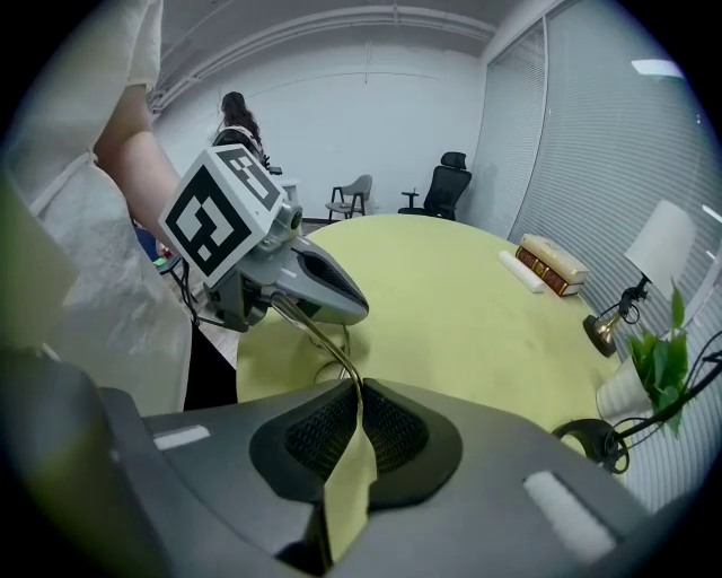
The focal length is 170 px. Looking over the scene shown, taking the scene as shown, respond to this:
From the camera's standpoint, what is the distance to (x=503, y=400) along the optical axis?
0.155 meters

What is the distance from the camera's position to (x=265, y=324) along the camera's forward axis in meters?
0.235

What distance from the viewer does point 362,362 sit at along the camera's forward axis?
20.0 centimetres

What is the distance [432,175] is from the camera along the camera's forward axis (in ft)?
6.148

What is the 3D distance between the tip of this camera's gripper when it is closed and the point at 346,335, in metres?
0.123

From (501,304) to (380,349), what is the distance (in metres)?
0.281

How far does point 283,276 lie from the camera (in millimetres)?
124

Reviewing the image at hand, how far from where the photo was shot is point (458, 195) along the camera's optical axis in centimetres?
162.3

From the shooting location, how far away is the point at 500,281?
0.355 metres

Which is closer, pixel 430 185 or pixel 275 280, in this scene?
pixel 275 280

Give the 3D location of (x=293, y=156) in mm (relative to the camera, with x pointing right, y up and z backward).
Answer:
(-970, 1972, -2015)

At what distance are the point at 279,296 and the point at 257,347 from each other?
131 mm

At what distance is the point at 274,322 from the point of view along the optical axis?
240 mm

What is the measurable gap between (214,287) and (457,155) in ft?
7.874

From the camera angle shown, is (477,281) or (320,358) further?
(477,281)

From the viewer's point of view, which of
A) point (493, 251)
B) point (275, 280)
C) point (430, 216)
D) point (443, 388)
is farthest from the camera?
point (430, 216)

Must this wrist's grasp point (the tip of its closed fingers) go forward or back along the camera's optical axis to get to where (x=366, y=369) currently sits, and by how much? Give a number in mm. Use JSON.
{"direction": "forward", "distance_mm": 86}

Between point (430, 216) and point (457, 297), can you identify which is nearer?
point (457, 297)

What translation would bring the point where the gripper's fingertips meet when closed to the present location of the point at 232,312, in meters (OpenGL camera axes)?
(-0.095, 0.036, -0.011)

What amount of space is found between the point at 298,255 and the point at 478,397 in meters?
0.261

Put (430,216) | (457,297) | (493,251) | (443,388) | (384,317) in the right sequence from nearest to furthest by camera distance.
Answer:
(443,388) < (384,317) < (457,297) < (493,251) < (430,216)

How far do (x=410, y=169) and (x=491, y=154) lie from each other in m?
1.016

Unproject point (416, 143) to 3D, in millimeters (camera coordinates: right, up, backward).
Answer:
(713, 1843, -1680)

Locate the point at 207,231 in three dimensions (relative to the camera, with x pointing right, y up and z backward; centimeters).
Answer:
(-9.4, 3.6, -8.0)

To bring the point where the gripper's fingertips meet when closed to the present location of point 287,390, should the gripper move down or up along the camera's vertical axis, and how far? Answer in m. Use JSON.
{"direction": "down", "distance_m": 0.059}

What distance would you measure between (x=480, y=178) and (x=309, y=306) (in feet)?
7.411

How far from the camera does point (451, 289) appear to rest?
31.8 centimetres
